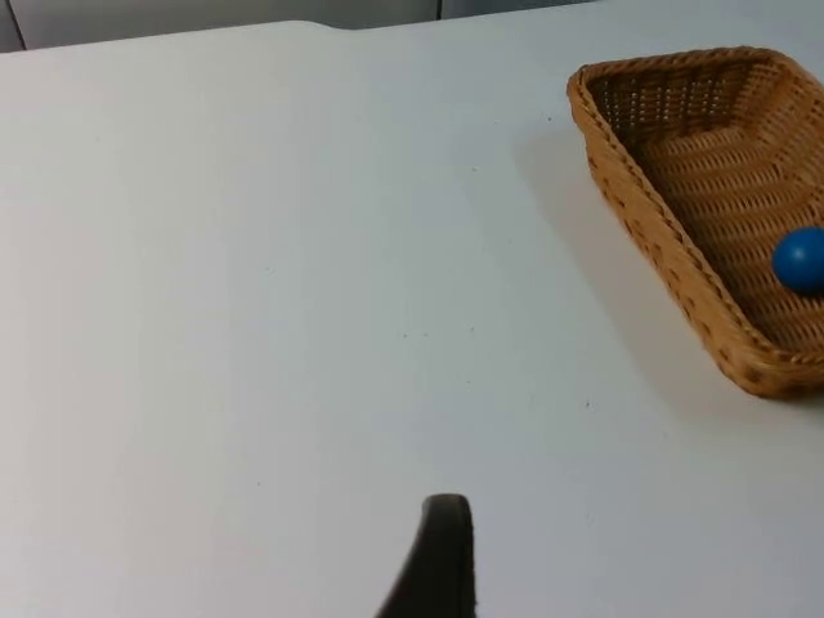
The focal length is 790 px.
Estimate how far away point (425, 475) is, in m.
0.45
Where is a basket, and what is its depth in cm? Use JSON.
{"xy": [644, 213], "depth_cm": 53.1}
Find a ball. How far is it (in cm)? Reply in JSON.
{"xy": [800, 259], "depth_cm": 52.5}
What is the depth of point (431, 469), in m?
0.45
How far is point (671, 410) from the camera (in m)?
0.48
